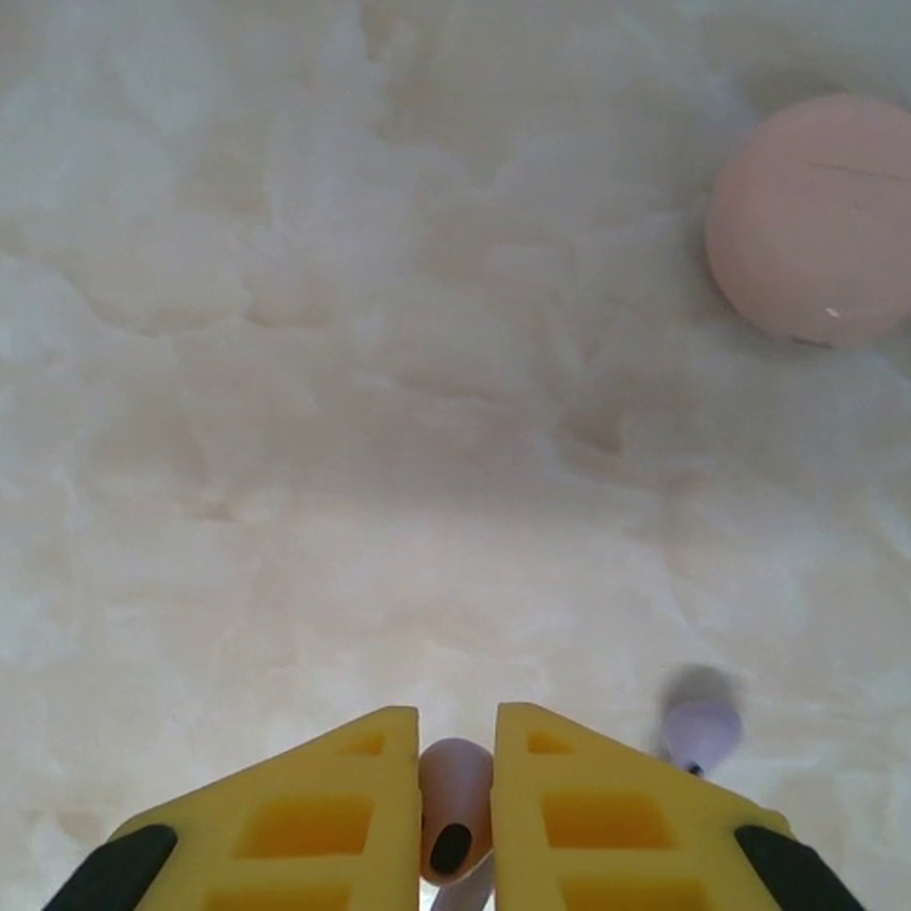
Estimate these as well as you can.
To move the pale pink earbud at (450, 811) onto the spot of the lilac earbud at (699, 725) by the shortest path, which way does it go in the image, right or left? right
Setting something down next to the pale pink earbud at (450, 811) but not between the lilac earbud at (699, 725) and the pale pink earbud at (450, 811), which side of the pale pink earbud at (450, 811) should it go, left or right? left
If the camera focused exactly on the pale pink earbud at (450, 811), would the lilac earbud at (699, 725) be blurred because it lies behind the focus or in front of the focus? behind the focus
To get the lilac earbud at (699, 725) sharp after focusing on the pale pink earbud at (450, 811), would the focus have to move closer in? no
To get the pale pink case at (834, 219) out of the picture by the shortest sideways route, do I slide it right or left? right
